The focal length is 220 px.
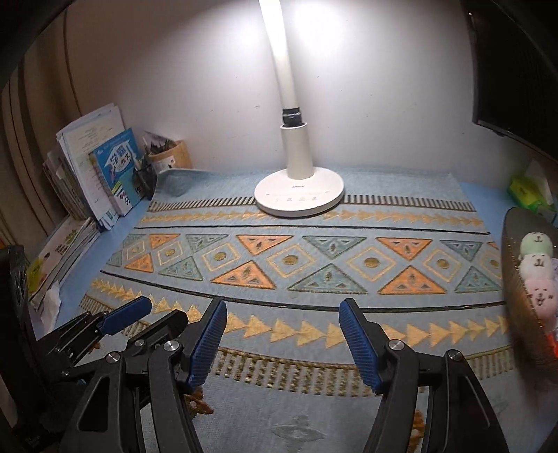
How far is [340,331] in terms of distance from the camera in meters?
0.183

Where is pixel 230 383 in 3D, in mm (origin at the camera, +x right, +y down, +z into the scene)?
(-46, 122, 162)

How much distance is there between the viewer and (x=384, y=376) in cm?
6.1

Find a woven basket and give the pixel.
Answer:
[513, 279]

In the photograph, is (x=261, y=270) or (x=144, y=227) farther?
(x=144, y=227)

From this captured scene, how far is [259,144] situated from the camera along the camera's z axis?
0.408m

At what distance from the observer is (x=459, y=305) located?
166mm

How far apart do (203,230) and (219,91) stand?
11.30 inches

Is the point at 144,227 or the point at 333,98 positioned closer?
the point at 333,98

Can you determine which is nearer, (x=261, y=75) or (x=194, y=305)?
(x=194, y=305)

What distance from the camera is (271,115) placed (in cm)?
36.1

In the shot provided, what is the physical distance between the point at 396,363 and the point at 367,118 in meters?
0.396

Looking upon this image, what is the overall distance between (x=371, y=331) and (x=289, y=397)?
0.371ft

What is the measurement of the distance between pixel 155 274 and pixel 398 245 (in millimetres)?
338

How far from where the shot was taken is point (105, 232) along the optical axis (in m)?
0.420

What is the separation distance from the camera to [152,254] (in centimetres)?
31.4

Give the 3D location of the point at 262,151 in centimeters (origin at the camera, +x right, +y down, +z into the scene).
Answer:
(-4.0, -20.1, 41.8)

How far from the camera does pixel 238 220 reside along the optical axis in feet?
1.102
